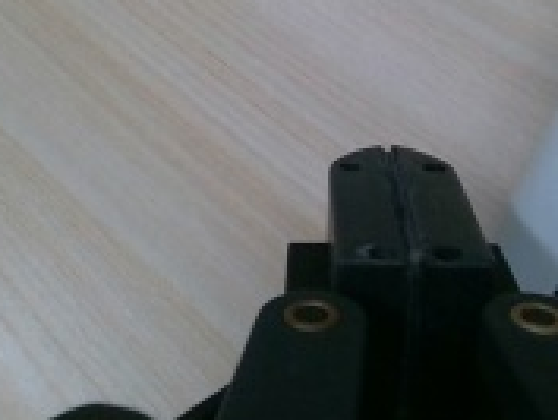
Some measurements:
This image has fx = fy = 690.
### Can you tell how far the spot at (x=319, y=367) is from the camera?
65 mm

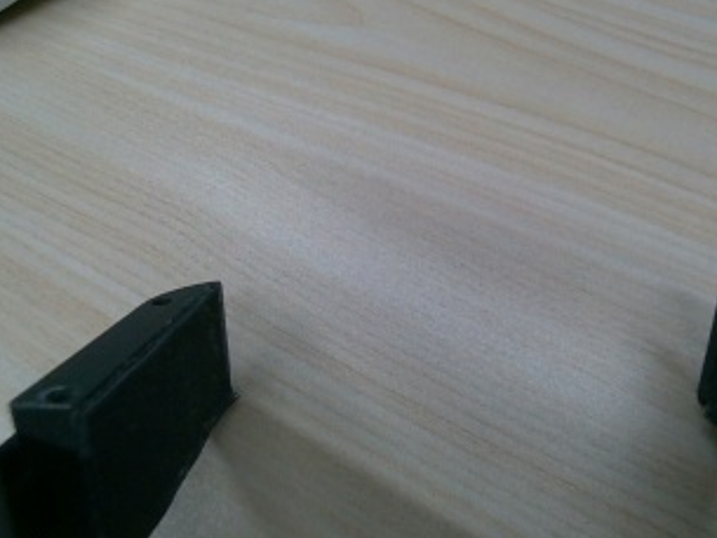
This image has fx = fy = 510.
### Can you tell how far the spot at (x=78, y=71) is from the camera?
146 mm

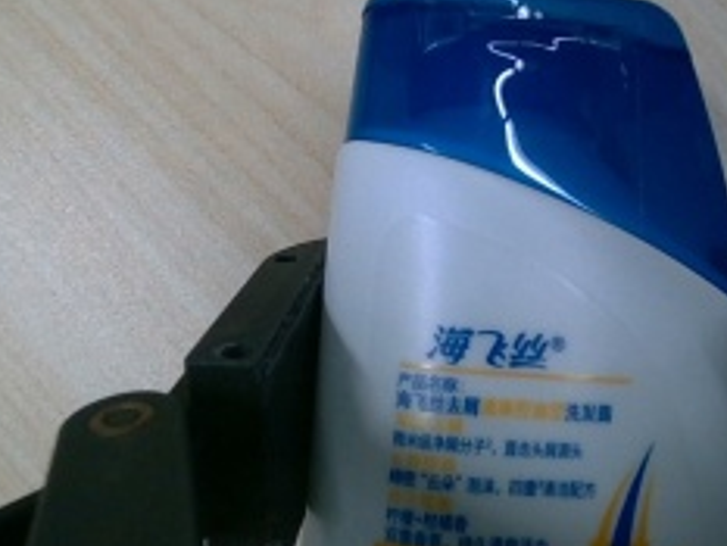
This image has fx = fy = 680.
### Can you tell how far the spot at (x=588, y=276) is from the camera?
64 mm

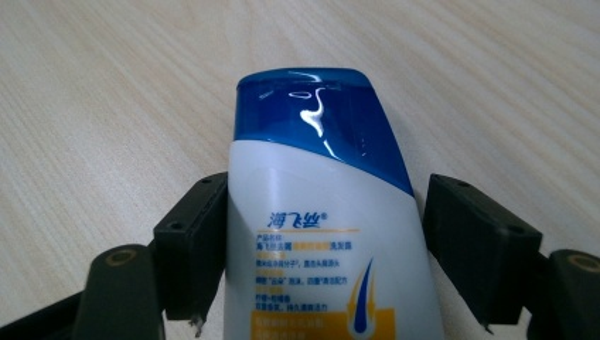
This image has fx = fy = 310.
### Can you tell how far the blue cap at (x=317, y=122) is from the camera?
82 mm

